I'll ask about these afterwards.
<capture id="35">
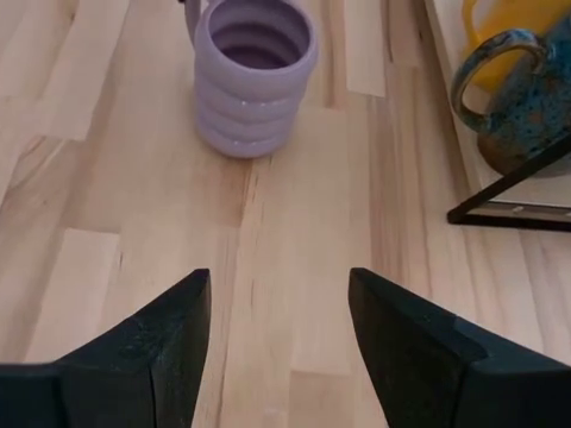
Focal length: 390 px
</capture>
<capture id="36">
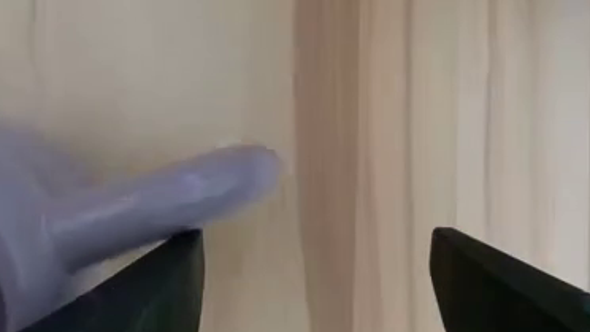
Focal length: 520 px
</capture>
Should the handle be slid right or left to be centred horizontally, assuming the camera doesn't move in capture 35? left
